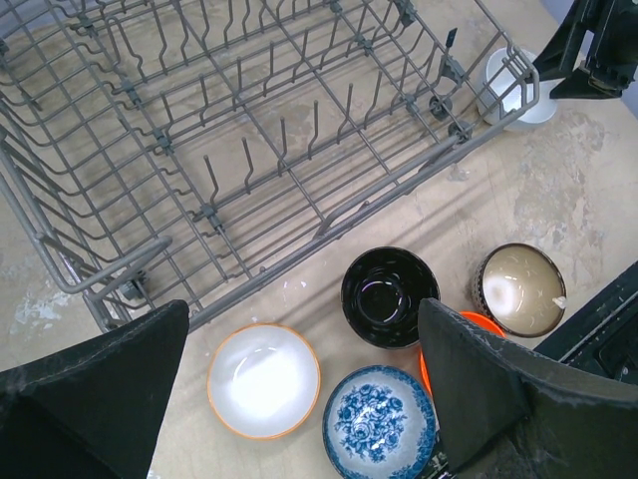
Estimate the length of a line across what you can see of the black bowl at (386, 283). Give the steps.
Real span ≈ 11.0 cm
Edge pixels: (365, 339), (409, 252)
Span in the image = √((409 - 365)² + (339 - 252)²) = 97 px
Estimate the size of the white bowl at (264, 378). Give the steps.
Real span ≈ 11.1 cm
Edge pixels: (263, 324), (263, 438)
Span in the image = 438 - 324 = 114 px
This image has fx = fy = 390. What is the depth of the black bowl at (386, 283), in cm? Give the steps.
Depth = focal length · real span / span in the image = 390 · 11.0 / 97 = 44.2 cm
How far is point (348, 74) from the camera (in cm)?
55.9
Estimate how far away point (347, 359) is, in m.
0.459
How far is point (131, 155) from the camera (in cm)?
47.7
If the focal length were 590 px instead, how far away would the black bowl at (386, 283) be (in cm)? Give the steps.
Depth = focal length · real span / span in the image = 590 · 11.0 / 97 = 66.9 cm
